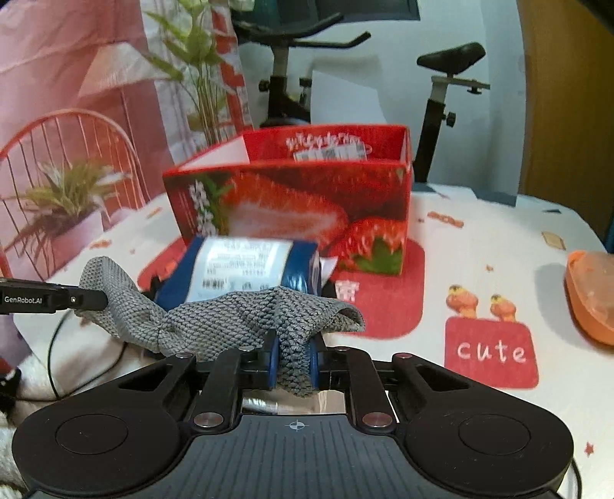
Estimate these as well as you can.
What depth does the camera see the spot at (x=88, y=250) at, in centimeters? Roughly 49.6 centimeters from the viewpoint.
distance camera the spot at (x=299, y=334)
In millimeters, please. 130 millimeters or so.
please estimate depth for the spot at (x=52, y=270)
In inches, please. Close to 17.4 inches.
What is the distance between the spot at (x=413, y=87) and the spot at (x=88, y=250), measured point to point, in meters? Best guess: 1.251 meters.
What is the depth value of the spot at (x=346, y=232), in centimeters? Roughly 29.5 centimeters.
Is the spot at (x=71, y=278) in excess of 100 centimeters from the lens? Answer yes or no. no
